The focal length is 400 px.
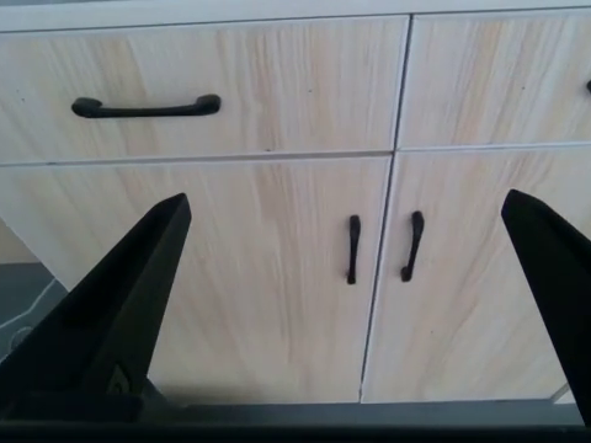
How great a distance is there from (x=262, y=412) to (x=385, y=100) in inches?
37.07

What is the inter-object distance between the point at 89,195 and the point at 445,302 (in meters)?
0.55

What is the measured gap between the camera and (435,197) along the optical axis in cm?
46.5

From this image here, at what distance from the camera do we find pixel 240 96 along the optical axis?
1.163 ft

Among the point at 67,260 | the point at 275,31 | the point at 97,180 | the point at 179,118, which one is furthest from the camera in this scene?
the point at 67,260

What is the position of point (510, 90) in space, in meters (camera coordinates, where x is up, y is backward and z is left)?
(0.122, -0.363, -0.200)

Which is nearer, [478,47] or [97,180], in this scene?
[478,47]

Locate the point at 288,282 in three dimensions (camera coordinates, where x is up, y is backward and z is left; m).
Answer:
(-0.090, -0.599, 0.009)

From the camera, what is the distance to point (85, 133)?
38.7 centimetres

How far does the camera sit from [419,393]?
3.263ft

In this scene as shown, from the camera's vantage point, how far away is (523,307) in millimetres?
699

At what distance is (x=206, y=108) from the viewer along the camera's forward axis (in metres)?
0.35

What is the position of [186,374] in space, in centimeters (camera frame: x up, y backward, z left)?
(-34.1, -91.1, 24.1)

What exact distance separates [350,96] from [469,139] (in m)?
0.14

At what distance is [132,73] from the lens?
1.108 feet

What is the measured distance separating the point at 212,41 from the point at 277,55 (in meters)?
0.05

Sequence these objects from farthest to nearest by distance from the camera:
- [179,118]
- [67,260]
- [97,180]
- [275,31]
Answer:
[67,260] → [97,180] → [179,118] → [275,31]

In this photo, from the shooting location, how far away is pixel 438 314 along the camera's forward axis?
0.69 meters

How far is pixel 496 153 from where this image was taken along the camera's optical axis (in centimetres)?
42.1

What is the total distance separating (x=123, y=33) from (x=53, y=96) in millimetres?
96

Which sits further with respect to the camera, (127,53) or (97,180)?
(97,180)

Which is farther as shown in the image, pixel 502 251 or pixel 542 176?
pixel 502 251

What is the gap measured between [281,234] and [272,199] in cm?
6.4
